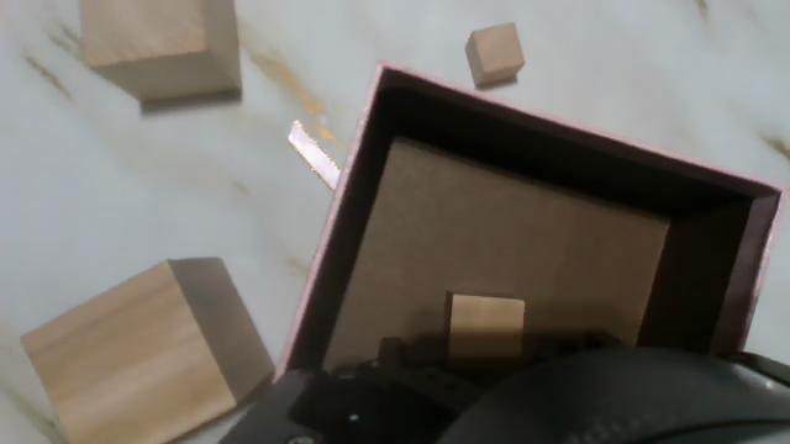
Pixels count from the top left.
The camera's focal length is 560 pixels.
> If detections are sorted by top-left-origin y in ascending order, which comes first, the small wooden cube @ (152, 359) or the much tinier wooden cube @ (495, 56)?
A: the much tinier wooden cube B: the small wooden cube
A
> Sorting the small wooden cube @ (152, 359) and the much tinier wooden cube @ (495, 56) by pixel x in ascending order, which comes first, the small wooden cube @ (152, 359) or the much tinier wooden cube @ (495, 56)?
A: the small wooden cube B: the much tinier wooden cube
A
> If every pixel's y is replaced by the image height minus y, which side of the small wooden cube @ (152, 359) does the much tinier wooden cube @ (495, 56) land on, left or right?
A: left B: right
B
